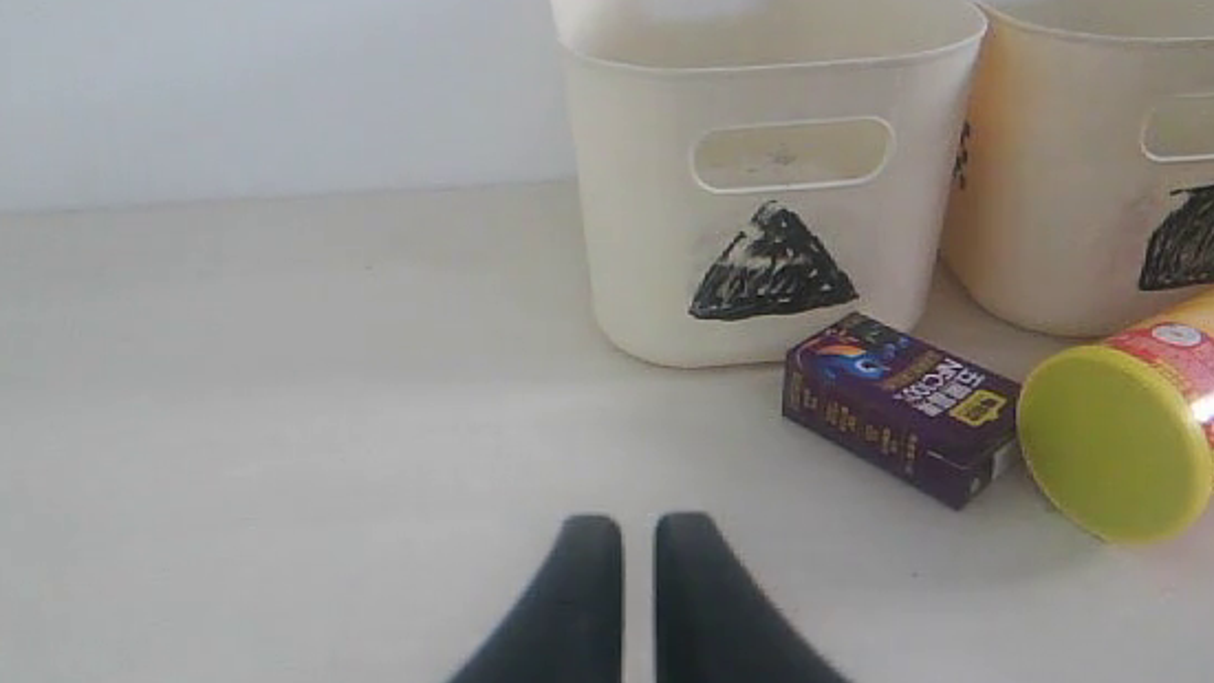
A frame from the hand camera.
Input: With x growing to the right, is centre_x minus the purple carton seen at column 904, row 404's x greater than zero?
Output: No.
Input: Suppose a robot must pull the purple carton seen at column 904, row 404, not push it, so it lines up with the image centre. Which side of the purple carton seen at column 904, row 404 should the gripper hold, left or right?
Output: Left.
